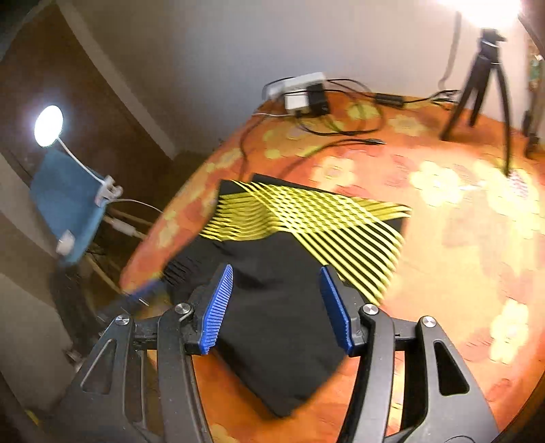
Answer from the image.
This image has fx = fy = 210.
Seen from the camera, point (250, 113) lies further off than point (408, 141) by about 428 mm.
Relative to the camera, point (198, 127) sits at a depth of 991 mm.
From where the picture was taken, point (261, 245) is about 250 mm away.
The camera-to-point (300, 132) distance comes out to 374 mm.
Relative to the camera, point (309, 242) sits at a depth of 222 mm.
